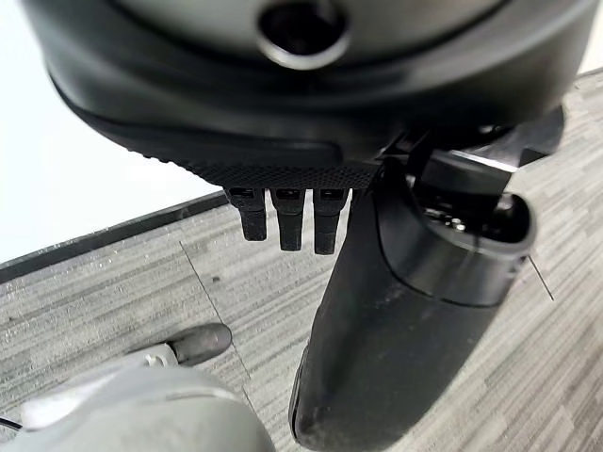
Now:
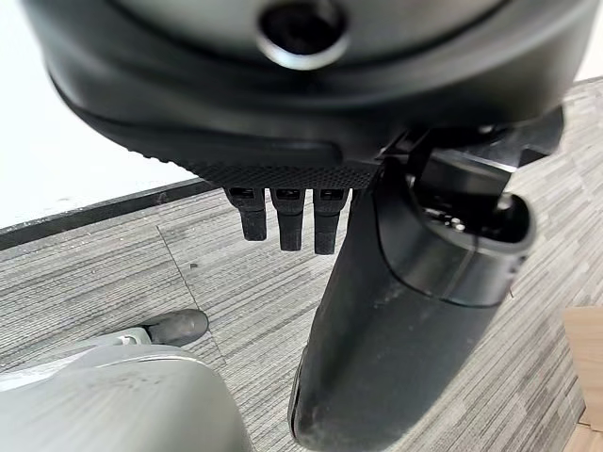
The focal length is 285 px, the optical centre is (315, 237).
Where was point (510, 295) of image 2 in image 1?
[549, 297]
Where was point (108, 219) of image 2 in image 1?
[133, 237]
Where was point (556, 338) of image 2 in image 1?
out of view
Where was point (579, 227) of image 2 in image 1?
out of view
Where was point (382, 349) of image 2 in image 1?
on the gripper
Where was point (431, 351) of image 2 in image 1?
on the gripper
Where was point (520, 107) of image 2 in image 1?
on the gripper
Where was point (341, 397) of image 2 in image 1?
on the gripper
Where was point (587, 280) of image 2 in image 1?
out of view
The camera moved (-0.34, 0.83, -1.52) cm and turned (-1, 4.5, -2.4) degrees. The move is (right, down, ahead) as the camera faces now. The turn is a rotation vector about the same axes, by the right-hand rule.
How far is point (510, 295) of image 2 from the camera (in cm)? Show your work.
Match in image 1: (549, 297)
Lens distortion: small
With the camera's turn undone = (549, 297) rotated by (1, -4.5, 2.4) degrees = (511, 297)
Parallax in y = 297 - 295 = 2 px, too small to triangulate
Estimated depth ≈ 96.6 cm
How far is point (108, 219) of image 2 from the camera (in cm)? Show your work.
Match in image 1: (133, 237)
Lens distortion: small
With the camera's turn undone = (133, 237) rotated by (1, -4.5, 2.4) degrees = (100, 223)
Parallax in x = 100 - 108 = -8 px, too small to triangulate
Estimated depth ≈ 52.1 cm
